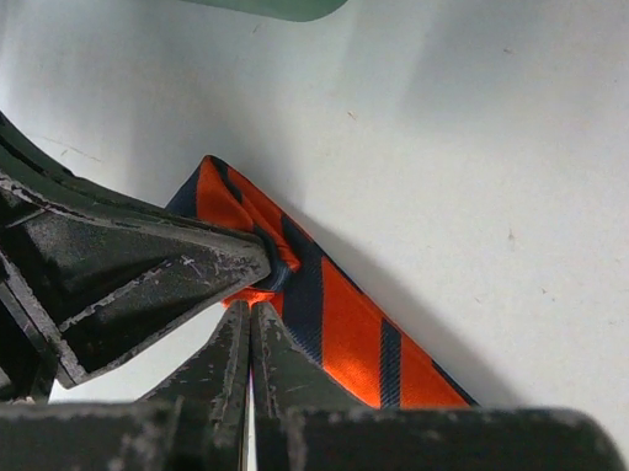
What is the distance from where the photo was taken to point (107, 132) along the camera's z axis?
0.851 ft

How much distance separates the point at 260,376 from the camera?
0.091m

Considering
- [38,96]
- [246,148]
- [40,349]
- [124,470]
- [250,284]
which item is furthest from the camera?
[38,96]

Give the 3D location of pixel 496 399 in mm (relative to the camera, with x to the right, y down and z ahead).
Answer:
(61, 56, 187)

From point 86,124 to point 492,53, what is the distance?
19.5 centimetres

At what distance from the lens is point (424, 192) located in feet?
0.638

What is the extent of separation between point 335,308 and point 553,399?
0.078 metres

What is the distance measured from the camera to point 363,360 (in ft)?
0.643

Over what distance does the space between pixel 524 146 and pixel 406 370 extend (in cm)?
8.4

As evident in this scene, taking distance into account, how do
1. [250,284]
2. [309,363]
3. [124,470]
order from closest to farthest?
[124,470] → [309,363] → [250,284]

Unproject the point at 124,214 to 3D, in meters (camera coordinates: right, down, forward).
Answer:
(-0.067, -0.007, 0.180)

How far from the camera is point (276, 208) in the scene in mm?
217

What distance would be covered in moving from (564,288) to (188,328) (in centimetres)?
15.5

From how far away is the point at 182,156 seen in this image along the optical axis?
239mm

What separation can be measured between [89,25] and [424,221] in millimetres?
196

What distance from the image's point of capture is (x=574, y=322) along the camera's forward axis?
6.94 inches

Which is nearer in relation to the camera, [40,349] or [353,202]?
[40,349]

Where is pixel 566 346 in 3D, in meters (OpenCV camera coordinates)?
(0.080, 0.035, 0.178)

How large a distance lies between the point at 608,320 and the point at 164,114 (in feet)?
0.635

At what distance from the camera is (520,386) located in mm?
184

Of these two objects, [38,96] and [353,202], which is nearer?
[353,202]

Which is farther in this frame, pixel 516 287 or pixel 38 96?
pixel 38 96

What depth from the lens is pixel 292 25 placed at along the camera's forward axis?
213mm
